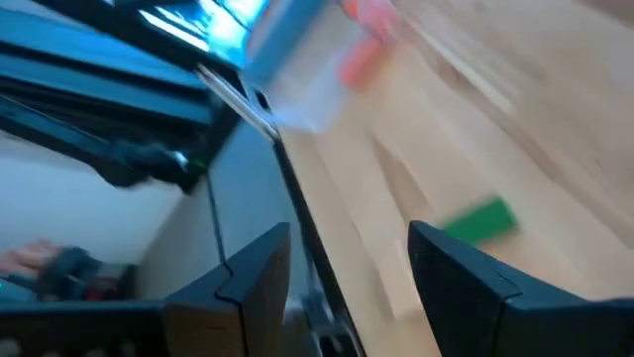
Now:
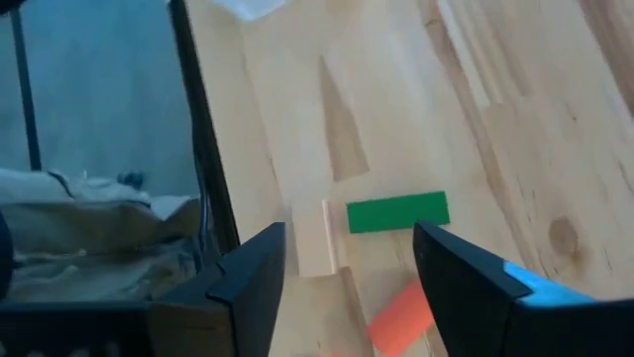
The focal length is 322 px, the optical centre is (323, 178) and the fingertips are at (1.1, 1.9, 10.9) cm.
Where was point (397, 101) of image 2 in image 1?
[434, 137]
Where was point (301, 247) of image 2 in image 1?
[386, 287]
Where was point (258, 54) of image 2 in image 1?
[329, 152]
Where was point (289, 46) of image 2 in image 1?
[347, 136]
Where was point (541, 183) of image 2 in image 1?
[600, 151]
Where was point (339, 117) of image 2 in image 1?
[393, 169]
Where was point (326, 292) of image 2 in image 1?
[421, 330]
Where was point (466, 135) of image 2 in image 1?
[502, 138]
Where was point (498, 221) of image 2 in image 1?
[568, 202]
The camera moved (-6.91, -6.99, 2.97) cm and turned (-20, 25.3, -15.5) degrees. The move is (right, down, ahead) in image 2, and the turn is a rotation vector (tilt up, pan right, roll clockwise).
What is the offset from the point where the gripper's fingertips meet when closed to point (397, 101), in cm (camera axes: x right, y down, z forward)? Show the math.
Same point in image 1: (434, 137)
Lens distortion: small
Corrected for the turn = (434, 137) rotated by (20, -25.3, 15.5) degrees = (314, 33)
Disparity in x = 314 - 397 = -83 px
Pixels from centre = 314 - 323 = -9 px
Depth = (focal length * move right - pixels from centre * move ahead) / disparity = (322 * (-6.91) - (-9) * 2.97) / (-83) = (-2225.02 - (-26.73)) / (-83) = -2198.29 / (-83) = 26.5 cm
Right of the camera = (x - centre x) * depth / focal length = (397 - 323) * 26.5 / 322 = 6.1 cm
Down from the camera = (y - centre y) * depth / focal length = (101 - 178) * 26.5 / 322 = -6.3 cm
From the fingertips = (right, down, depth) - fingertips = (6.1, -6.3, 26.5) - (1.1, 1.9, 10.9) = (5.0, -8.2, 15.6) cm
Would the fingertips close on that exact spot? no
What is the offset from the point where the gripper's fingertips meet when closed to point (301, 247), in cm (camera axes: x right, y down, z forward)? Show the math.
Same point in image 1: (386, 287)
Lens distortion: small
Corrected for the turn = (386, 287) rotated by (20, -25.3, 15.5) degrees = (226, 164)
Disparity in y = 164 - 247 = -83 px
Pixels from centre = 164 - 178 = -14 px
Depth = (focal length * move down - pixels from centre * move ahead) / disparity = (322 * (-6.99) - (-14) * 2.97) / (-83) = (-2250.78 - (-41.58)) / (-83) = -2209.2 / (-83) = 26.6 cm
Right of the camera = (x - centre x) * depth / focal length = (301 - 323) * 26.6 / 322 = -1.8 cm
Down from the camera = (y - centre y) * depth / focal length = (247 - 178) * 26.6 / 322 = 5.7 cm
From the fingertips = (right, down, depth) - fingertips = (-1.8, 5.7, 26.6) - (1.1, 1.9, 10.9) = (-2.9, 3.8, 15.7) cm
Would the fingertips close on that exact spot? no
